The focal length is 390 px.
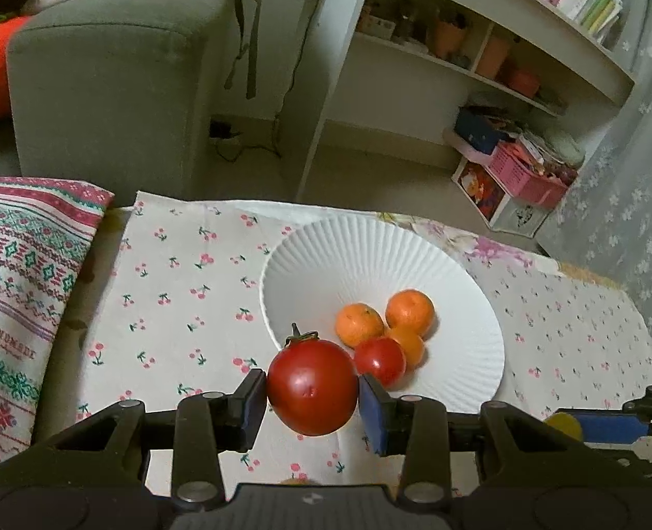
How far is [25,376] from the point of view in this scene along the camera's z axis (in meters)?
0.176

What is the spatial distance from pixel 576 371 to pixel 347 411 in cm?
38.4

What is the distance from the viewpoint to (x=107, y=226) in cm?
32.0

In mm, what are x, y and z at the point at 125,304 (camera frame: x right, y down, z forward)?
(-158, 30, 275)

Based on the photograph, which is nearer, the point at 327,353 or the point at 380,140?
the point at 327,353

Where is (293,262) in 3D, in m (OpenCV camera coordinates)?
(-0.026, -0.002, 0.313)

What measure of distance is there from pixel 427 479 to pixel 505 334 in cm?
37.3

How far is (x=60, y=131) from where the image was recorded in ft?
0.909

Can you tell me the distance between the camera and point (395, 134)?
134.7cm

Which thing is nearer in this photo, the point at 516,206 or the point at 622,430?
the point at 622,430

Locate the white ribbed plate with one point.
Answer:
(375,258)

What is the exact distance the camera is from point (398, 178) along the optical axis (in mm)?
1301

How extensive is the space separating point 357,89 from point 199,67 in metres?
1.025

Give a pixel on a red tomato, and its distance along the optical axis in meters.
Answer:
(312, 386), 0.136 meters

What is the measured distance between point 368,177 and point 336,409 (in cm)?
115.9

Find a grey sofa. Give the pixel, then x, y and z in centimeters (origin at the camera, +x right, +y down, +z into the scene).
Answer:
(117, 92), at (-17.4, -14.9, 26.8)

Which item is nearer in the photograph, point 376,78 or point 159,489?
point 159,489

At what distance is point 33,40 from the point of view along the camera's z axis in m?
0.209

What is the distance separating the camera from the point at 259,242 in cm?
36.7

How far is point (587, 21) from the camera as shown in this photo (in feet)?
2.873
